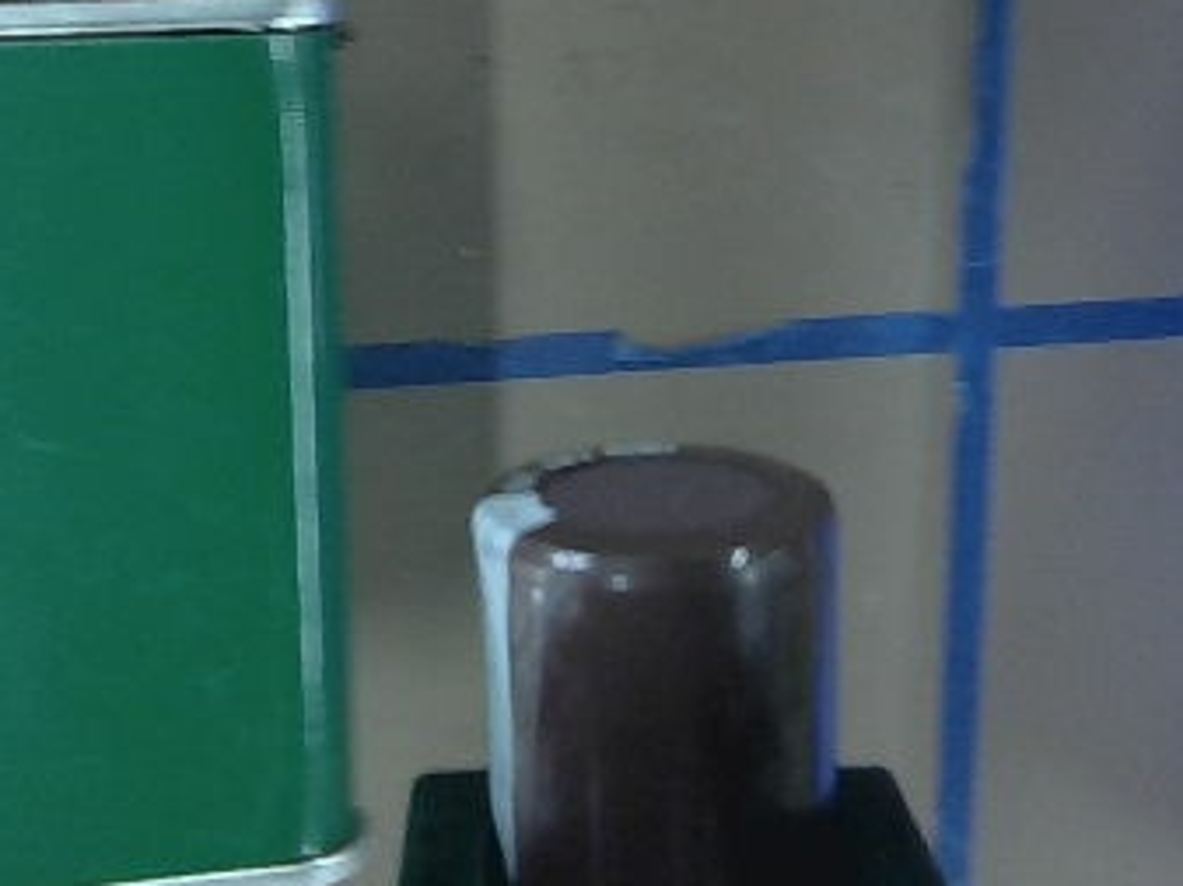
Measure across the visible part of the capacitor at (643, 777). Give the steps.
True size ≈ 3.0 cm
Opposite edges: (491, 777), (831, 777)
Size in pixels = 831 − 491 = 340 px
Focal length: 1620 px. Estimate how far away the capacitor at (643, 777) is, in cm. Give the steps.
Distance from the camera = focal length × true size / size in pixels = 1620 × 3.0 / 340 = 14.3 cm
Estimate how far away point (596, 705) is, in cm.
13.7
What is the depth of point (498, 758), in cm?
14.6
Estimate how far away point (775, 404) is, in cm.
36.3
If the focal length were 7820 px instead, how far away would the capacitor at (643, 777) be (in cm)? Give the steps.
Distance from the camera = focal length × true size / size in pixels = 7820 × 3.0 / 340 = 69.0 cm
